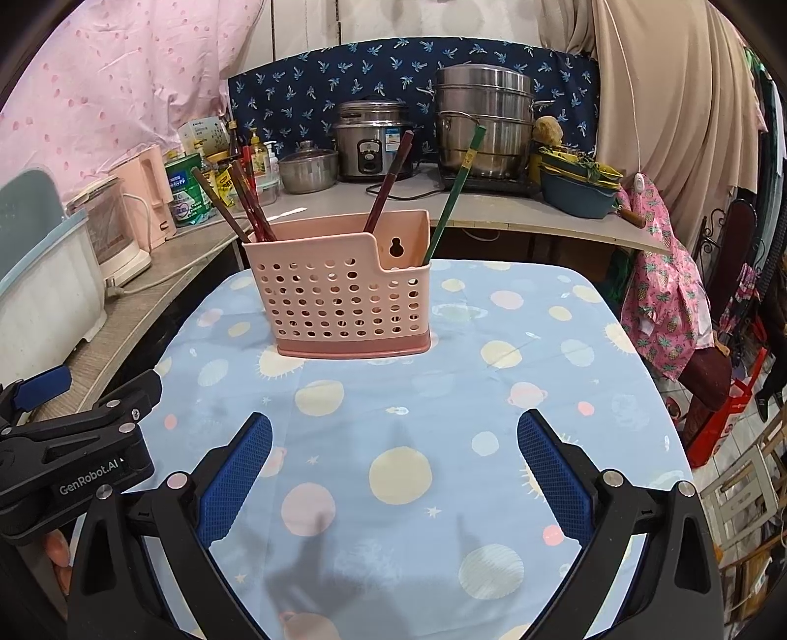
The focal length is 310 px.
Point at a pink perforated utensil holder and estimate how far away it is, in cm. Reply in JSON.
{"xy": [343, 292], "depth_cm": 29.4}
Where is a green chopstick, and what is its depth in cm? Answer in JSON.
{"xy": [479, 132], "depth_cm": 19.9}
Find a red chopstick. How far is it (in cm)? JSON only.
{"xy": [406, 145], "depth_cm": 20.9}
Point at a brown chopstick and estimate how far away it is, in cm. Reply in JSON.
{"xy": [225, 212], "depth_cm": 24.0}
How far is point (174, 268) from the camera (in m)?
0.44
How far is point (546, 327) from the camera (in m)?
0.37
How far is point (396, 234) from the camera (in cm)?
31.9
